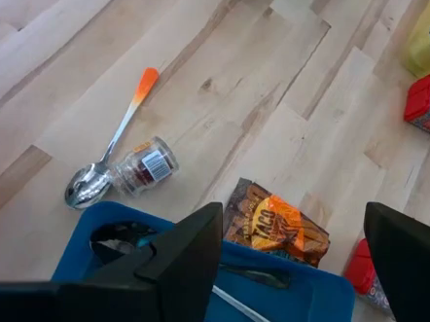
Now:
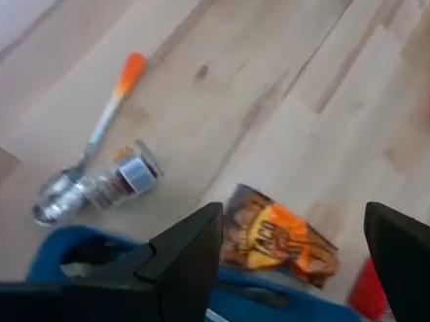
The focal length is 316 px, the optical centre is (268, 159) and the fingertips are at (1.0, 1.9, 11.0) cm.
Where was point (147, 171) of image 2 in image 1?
[165, 162]
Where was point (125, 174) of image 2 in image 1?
[146, 164]
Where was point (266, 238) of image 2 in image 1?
[265, 224]
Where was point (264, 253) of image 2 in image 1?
[264, 237]
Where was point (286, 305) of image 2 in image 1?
[286, 286]
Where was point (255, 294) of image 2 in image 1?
[258, 276]
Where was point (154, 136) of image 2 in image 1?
[167, 136]
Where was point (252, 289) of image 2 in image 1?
[255, 272]
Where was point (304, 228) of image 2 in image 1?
[299, 215]
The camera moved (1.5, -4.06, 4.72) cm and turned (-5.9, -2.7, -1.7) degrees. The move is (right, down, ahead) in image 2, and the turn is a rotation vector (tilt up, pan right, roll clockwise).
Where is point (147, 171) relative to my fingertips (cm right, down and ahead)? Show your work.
Same point in image 1: (165, 162)
Lens distortion: small
With the camera's turn undone = (165, 162) rotated by (5.9, 2.7, 1.7) degrees = (181, 127)
Disparity in y = 127 − 171 = -44 px
Pixels from centre = 127 − 159 = -32 px
Depth = (focal length × move down − pixels from centre × move ahead) ÷ disparity = (316 × (-4.06) − (-32) × 4.72) ÷ (-44) = (-1282.96 − (-151.04)) ÷ (-44) = -1131.92 ÷ (-44) = 25.7 cm
Right of the camera = (x − centre x) × depth ÷ focal length = (147 − 268) × 25.7 ÷ 316 = -9.8 cm
Down from the camera = (y − centre y) × depth ÷ focal length = (171 − 159) × 25.7 ÷ 316 = 1.0 cm
Offset = (right, down, depth) − fingertips = (-9.8, 1.0, 25.7) − (1.0, 1.9, 11.0) = (-10.8, -0.9, 14.7) cm
If I closed now, would that point be between the fingertips? no
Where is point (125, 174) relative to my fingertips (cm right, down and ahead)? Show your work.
Same point in image 1: (146, 164)
Lens distortion: small
With the camera's turn undone = (146, 164) rotated by (5.9, 2.7, 1.7) degrees = (163, 128)
Disparity in y = 128 − 174 = -46 px
Pixels from centre = 128 − 159 = -31 px
Depth = (focal length × move down − pixels from centre × move ahead) ÷ disparity = (316 × (-4.06) − (-31) × 4.72) ÷ (-46) = (-1282.96 − (-146.32)) ÷ (-46) = -1136.64 ÷ (-46) = 24.7 cm
Right of the camera = (x − centre x) × depth ÷ focal length = (125 − 268) × 24.7 ÷ 316 = -11.2 cm
Down from the camera = (y − centre y) × depth ÷ focal length = (174 − 159) × 24.7 ÷ 316 = 1.2 cm
Offset = (right, down, depth) − fingertips = (-11.2, 1.2, 24.7) − (1.0, 1.9, 11.0) = (-12.2, -0.7, 13.7) cm
If I closed now, would that point be between the fingertips? no
